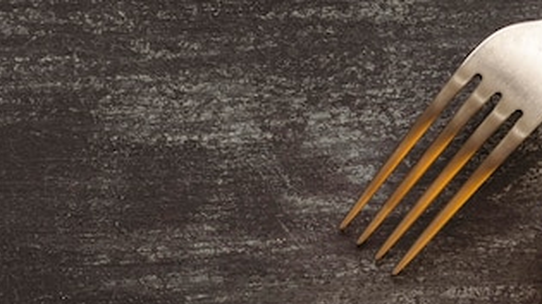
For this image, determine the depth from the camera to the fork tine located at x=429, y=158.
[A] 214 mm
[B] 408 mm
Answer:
[B]
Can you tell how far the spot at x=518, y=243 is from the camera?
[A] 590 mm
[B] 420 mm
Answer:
[B]
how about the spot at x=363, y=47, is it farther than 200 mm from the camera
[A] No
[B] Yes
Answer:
[B]
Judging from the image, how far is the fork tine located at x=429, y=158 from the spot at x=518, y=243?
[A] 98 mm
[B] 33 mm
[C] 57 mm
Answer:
[B]
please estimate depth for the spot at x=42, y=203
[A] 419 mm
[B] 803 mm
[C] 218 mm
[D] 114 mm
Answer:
[A]
